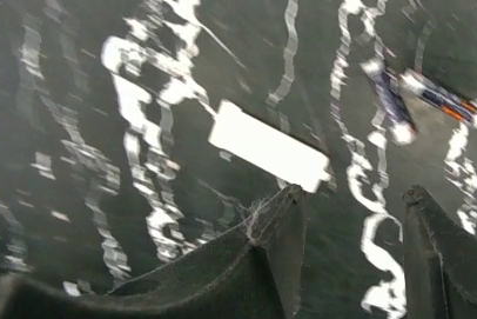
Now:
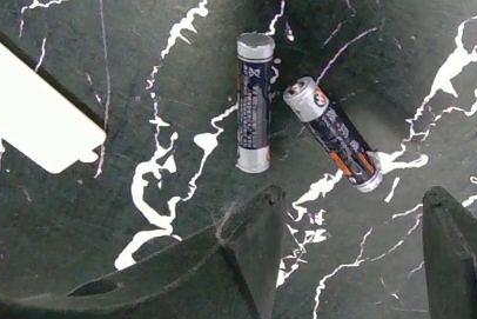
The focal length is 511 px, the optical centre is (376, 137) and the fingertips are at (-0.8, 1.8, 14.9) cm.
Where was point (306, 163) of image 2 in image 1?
[433, 124]
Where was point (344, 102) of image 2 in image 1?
[439, 76]
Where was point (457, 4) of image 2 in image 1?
out of view
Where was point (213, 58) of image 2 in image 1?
[358, 86]
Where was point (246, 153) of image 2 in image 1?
[394, 130]
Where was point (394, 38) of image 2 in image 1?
[445, 23]
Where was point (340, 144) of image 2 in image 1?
[446, 101]
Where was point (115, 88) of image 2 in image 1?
[323, 128]
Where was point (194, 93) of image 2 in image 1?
[357, 111]
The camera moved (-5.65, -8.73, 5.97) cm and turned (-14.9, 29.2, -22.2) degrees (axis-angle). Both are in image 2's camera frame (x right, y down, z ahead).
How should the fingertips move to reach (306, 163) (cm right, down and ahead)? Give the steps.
In image 1: (433, 124)
Lens distortion: small
Without the rotation = (433, 124) rotated by (14.9, -29.2, 22.2) degrees = (193, -48)
Parallax in y = -48 - 163 = -211 px
Pixels from centre = -48 - 137 = -185 px
Depth = (focal length * move down - pixels from centre * move ahead) / parallax = (511 * (-8.73) - (-185) * 5.97) / (-211) = (-4461.03 - (-1104.45)) / (-211) = -3356.58 / (-211) = 15.9 cm
Right of the camera = (x - centre x) * depth / focal length = (306 - 376) * 15.9 / 511 = -2.2 cm
Down from the camera = (y - centre y) * depth / focal length = (163 - 137) * 15.9 / 511 = 0.8 cm
Offset = (right, down, depth) - fingertips = (-2.2, 0.8, 15.9) - (-0.8, 1.8, 14.9) = (-1.4, -1.0, 1.0) cm
Between the fingers? maybe
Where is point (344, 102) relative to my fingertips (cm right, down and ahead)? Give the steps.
In image 1: (439, 76)
Lens distortion: small
Without the rotation = (439, 76) rotated by (14.9, -29.2, 22.2) degrees = (220, -96)
Parallax in y = -96 - 102 = -198 px
Pixels from centre = -96 - 137 = -233 px
Depth = (focal length * move down - pixels from centre * move ahead) / parallax = (511 * (-8.73) - (-233) * 5.97) / (-198) = (-4461.03 - (-1391.01)) / (-198) = -3070.02 / (-198) = 15.5 cm
Right of the camera = (x - centre x) * depth / focal length = (344 - 376) * 15.5 / 511 = -1.0 cm
Down from the camera = (y - centre y) * depth / focal length = (102 - 137) * 15.5 / 511 = -1.1 cm
Offset = (right, down, depth) - fingertips = (-1.0, -1.1, 15.5) - (-0.8, 1.8, 14.9) = (-0.2, -2.9, 0.6) cm
Between the fingers? no
